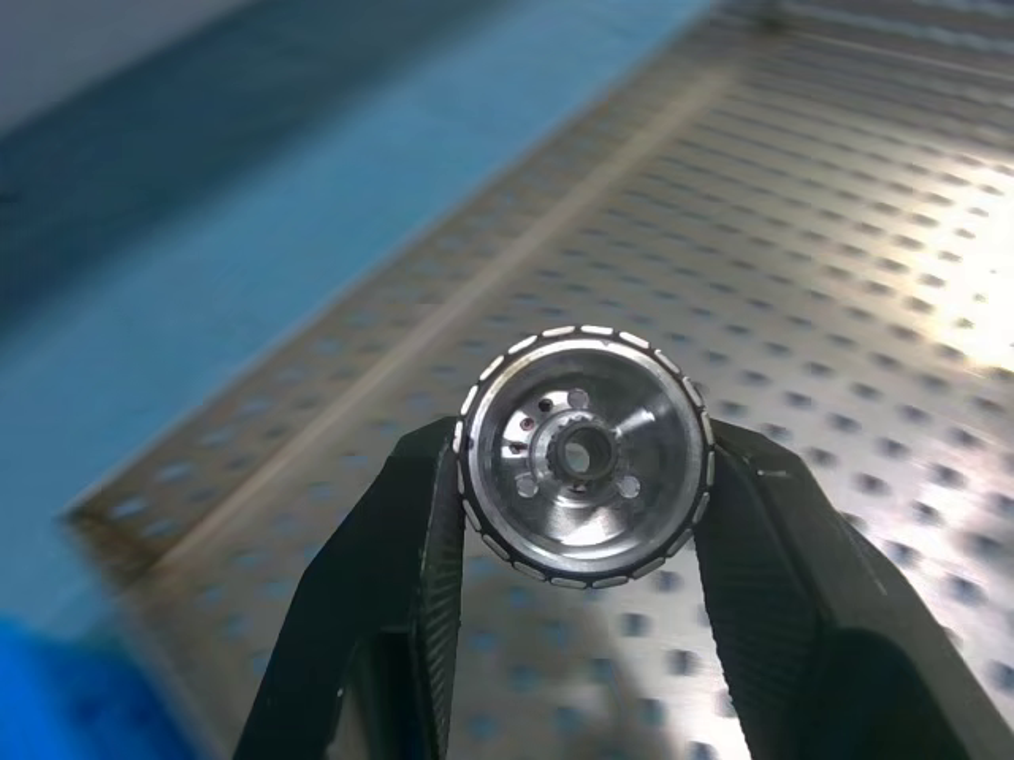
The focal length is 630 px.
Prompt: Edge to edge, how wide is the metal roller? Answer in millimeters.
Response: approx. 37 millimetres

